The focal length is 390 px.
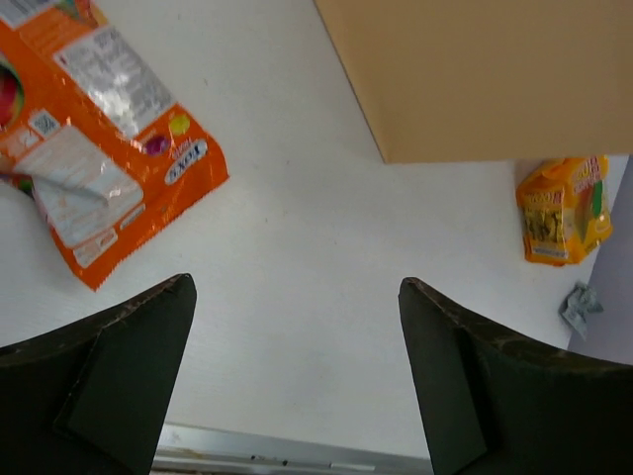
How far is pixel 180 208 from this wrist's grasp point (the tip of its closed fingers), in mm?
168

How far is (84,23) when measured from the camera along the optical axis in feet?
0.77

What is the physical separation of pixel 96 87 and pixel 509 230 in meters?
0.53

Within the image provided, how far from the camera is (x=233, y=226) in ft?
1.08

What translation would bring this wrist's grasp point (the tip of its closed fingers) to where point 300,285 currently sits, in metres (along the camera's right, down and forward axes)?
(-0.003, 0.026, 0.225)

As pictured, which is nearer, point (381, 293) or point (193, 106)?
point (193, 106)

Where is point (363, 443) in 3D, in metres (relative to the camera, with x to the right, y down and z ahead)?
(0.063, 0.234, 0.447)

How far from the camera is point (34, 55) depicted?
0.22 meters

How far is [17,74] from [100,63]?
0.04 metres

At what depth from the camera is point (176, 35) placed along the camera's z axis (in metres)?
0.29

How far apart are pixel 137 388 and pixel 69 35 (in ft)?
0.75

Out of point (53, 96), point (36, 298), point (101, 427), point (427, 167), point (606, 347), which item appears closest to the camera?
point (101, 427)

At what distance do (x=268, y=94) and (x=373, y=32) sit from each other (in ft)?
0.33

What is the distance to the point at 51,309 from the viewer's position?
0.27 m

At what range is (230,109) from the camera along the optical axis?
0.32 meters

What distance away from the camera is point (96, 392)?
0.08 meters

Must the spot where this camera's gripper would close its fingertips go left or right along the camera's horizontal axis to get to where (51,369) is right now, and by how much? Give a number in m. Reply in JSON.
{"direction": "left", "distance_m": 0.041}

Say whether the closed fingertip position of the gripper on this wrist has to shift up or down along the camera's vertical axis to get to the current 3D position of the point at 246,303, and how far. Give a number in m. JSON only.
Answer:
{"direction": "down", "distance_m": 0.038}

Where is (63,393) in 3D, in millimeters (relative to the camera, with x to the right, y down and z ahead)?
(-47, 29, 73)

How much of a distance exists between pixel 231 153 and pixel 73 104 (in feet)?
0.39

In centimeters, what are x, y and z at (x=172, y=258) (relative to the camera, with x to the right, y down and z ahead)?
(-10.8, 1.4, 30.7)

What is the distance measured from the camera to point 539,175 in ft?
1.70

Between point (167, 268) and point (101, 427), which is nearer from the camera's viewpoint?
point (101, 427)

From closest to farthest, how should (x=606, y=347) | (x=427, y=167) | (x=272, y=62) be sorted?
(x=272, y=62)
(x=427, y=167)
(x=606, y=347)

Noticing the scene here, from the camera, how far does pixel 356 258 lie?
16.04 inches

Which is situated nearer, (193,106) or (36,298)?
(36,298)

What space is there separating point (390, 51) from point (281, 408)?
339 mm
